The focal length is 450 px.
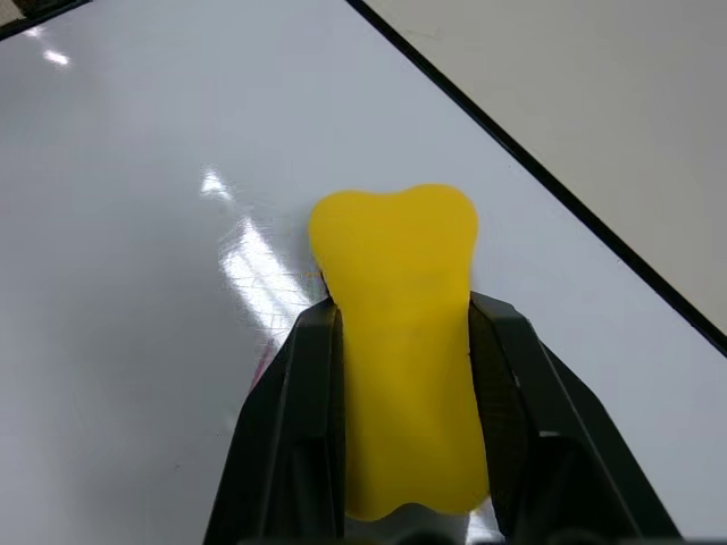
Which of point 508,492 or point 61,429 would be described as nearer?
point 508,492

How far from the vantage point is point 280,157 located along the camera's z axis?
125 mm

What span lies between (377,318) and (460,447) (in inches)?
1.12

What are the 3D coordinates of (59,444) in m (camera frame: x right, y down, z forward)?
(-0.066, 0.038, 0.098)

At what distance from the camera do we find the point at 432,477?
0.080m

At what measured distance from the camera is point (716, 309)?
0.115 meters

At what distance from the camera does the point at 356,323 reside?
9.0cm

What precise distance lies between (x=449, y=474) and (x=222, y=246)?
76mm

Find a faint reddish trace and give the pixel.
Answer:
(264, 361)

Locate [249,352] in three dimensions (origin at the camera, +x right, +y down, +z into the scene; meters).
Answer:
(-0.026, 0.019, 0.107)

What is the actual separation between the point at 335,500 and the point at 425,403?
0.025m

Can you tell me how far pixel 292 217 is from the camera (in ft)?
0.390

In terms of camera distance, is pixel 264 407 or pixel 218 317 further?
pixel 218 317

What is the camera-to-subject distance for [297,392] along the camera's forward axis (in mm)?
66

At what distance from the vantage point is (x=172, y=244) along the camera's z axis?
0.114m

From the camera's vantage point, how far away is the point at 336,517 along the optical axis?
0.229 ft

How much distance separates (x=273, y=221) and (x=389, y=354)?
0.168 ft
